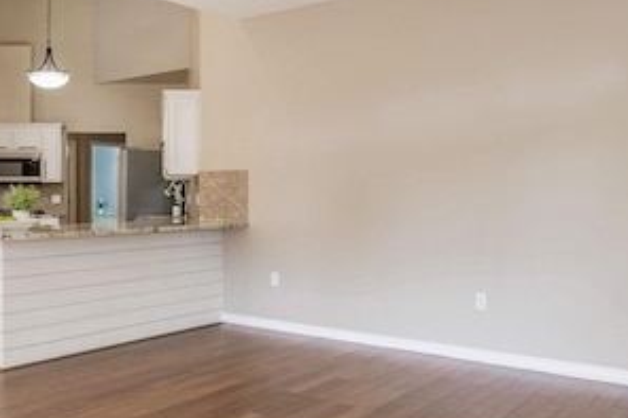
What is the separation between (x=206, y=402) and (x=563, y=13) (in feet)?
11.4

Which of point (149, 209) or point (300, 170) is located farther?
point (149, 209)

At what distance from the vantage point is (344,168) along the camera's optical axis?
583 centimetres

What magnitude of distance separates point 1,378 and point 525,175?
12.6ft

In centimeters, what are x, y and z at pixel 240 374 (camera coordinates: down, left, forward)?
(111, 50, 455)

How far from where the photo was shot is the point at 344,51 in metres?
5.83

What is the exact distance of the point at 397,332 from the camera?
557cm

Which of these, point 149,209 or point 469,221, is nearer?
point 469,221

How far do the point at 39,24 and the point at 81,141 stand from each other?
68.2 inches

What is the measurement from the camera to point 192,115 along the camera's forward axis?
6.87 m

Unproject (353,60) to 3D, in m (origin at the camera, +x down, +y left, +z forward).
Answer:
(-1.22, -0.29, 5.79)

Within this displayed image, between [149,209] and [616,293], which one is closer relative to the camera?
[616,293]

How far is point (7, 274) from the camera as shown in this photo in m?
4.38

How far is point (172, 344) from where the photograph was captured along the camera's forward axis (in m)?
5.37

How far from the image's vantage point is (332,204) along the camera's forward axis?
19.4 feet

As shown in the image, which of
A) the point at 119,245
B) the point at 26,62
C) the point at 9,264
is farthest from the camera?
the point at 26,62

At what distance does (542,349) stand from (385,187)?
1.61m

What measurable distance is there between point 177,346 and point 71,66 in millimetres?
5420

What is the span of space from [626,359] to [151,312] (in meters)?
3.41

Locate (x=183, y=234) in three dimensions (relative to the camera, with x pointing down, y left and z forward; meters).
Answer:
(0.23, 1.17, 5.97)

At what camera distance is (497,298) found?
17.1 feet

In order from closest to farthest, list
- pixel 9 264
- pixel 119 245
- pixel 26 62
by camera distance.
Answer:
pixel 9 264 < pixel 119 245 < pixel 26 62

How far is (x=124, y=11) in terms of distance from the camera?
8.94 m
